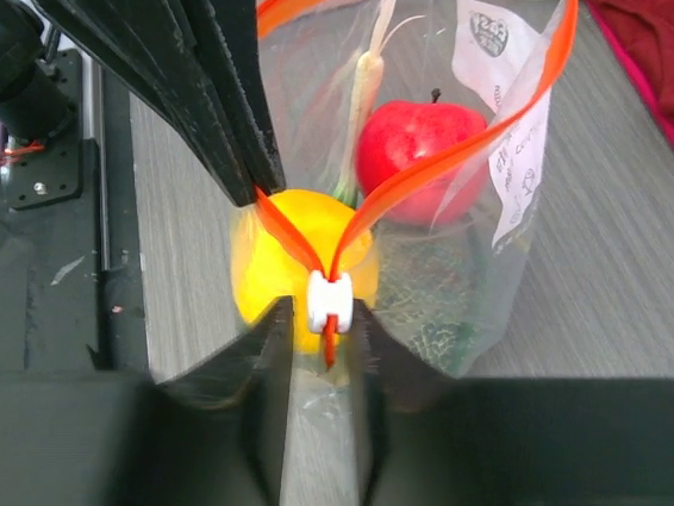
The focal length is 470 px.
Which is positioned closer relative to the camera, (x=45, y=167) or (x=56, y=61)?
(x=45, y=167)

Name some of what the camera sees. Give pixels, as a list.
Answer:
- green onion (364, 77)

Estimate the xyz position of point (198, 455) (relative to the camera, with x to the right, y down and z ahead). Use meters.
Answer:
(-0.014, 0.021, 0.047)

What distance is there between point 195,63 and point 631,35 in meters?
0.48

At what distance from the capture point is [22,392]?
0.111 feet

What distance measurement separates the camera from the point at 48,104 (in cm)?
44.2

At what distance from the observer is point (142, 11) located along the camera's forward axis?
87mm

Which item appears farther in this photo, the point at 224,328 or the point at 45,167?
the point at 45,167

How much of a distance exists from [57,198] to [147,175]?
0.279 ft

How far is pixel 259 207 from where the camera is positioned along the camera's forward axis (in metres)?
0.14

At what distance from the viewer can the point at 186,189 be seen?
43.1 cm

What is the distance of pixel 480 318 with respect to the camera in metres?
0.36

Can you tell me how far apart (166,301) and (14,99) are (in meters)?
0.23

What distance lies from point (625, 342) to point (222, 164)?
33.7 centimetres

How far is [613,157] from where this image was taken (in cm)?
40.3

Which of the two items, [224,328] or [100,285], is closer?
[224,328]

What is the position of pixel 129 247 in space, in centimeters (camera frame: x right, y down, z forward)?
(-19.0, -0.5, 42.0)

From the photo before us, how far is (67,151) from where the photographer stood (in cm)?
45.3
